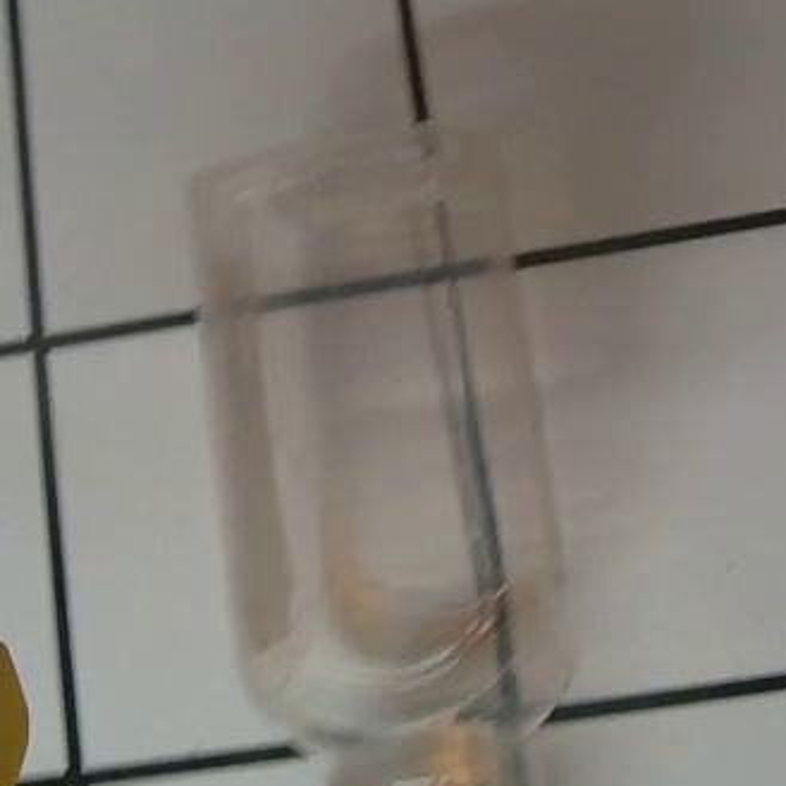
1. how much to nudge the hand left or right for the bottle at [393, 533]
Measured left/right from the fingertips, the bottle at [393, 533] sits 1.7 centimeters to the left.
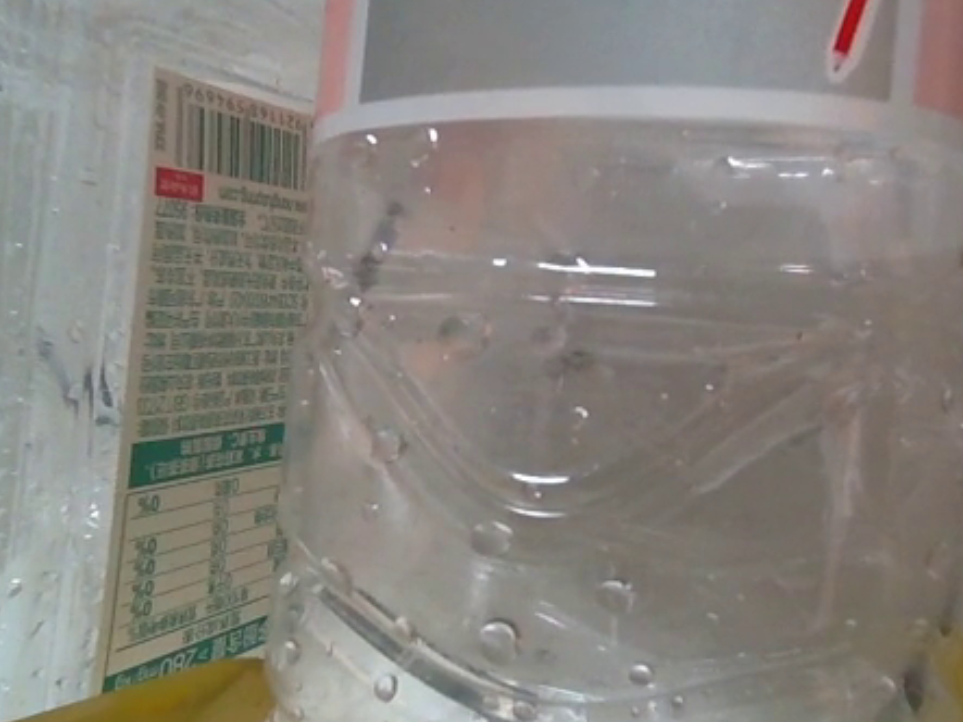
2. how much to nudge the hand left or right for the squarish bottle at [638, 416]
Measured left/right from the fingertips, the squarish bottle at [638, 416] sits 0.3 centimeters to the right.
